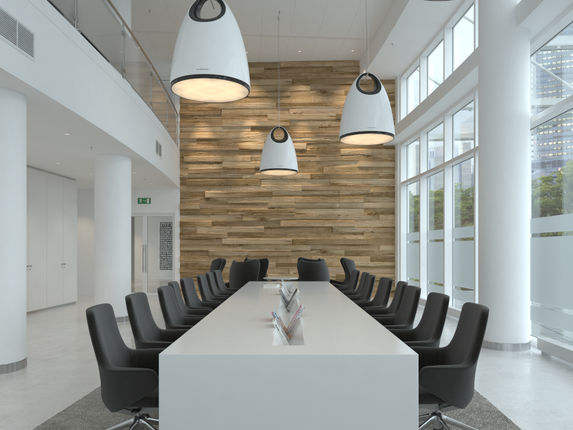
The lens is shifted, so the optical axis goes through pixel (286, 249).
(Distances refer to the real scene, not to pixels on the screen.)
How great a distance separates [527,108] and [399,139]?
6759mm

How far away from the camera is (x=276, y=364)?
113 inches

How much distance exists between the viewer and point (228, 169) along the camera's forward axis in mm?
14185

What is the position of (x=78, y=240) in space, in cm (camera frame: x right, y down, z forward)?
(-606, -26, 1442)

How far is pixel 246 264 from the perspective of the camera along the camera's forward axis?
32.5 ft

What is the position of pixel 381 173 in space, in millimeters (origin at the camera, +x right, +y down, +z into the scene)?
(2685, -2153, 14046)

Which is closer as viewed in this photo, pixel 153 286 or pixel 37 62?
pixel 37 62

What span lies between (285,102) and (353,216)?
3800 millimetres

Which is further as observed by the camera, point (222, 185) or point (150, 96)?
point (222, 185)

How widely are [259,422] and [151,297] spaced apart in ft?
38.1

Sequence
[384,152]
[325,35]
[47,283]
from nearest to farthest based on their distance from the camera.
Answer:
[47,283]
[325,35]
[384,152]

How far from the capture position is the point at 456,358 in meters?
3.42

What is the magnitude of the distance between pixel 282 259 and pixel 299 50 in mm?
5713

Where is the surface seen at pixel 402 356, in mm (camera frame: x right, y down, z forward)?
(670, 620, 2862)

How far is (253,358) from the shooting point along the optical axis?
2867mm

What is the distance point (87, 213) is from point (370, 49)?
9.12m

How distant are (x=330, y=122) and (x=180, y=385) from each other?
480 inches

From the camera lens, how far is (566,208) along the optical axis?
20.9 feet

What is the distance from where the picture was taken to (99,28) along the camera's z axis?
732 centimetres

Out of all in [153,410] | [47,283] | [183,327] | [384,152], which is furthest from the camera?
[384,152]

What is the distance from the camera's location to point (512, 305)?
6560 millimetres

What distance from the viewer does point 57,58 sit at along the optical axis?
5.91m

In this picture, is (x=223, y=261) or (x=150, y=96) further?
(x=223, y=261)
